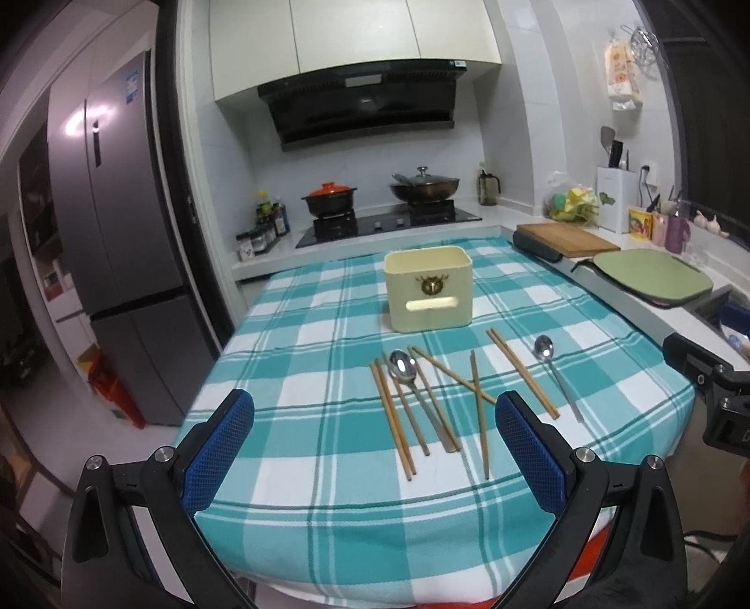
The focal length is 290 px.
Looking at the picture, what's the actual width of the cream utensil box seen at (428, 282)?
About 0.155 m

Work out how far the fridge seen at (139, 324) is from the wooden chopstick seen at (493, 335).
About 1.380 m

